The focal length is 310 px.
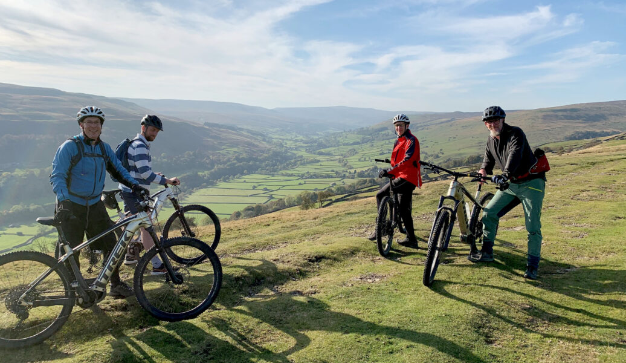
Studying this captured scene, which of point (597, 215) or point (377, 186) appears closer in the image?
point (597, 215)

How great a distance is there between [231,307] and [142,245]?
3.21 metres

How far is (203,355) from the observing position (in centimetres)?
454

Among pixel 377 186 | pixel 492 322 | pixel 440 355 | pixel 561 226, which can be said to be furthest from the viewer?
pixel 377 186

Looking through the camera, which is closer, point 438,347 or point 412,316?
point 438,347

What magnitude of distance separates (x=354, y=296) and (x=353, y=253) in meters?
2.57

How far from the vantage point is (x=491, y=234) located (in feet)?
25.5

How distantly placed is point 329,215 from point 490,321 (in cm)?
1334

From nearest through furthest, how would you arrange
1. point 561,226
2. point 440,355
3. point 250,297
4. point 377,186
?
point 440,355 < point 250,297 < point 561,226 < point 377,186

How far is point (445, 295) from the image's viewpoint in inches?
244

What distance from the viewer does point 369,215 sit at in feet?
54.9

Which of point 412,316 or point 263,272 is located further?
point 263,272

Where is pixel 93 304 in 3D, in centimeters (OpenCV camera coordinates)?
(-381, 212, 537)

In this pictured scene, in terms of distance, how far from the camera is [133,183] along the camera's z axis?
634 cm

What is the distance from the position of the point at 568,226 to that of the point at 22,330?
1471 cm

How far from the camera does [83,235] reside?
19.0 ft

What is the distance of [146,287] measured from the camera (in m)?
6.43

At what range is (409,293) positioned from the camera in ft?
20.8

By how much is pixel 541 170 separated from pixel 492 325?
3921 millimetres

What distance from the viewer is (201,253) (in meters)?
5.97

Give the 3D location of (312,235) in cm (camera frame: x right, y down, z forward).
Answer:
(-1, 215, 1246)

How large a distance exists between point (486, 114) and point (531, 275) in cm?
377

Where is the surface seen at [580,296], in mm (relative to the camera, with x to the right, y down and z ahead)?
(5208, 2225, 6020)
